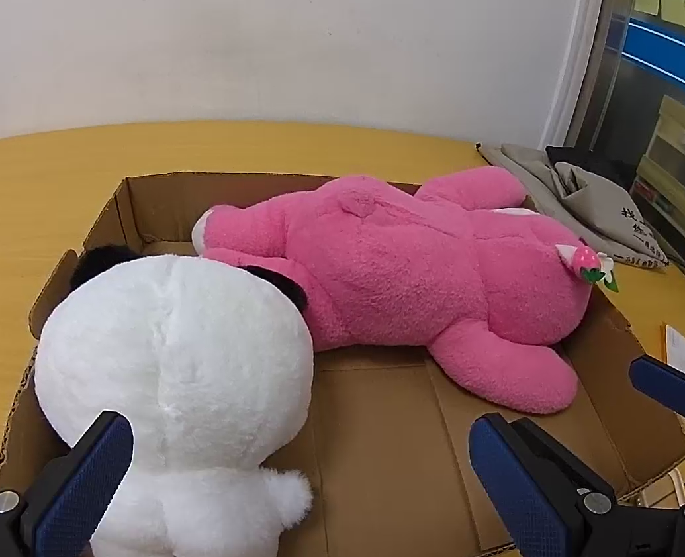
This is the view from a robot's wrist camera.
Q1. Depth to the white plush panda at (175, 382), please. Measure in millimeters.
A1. Around 158 millimeters.

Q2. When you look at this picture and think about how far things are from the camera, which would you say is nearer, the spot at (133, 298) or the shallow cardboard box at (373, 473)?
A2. The spot at (133, 298) is the nearer one.

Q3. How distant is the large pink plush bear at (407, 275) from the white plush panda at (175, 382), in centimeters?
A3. Best guess: 17.6 centimeters.

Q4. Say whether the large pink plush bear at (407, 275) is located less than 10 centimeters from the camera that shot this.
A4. no

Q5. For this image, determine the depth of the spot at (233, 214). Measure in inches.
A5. I'd say 13.7 inches.

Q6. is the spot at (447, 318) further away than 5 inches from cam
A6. yes

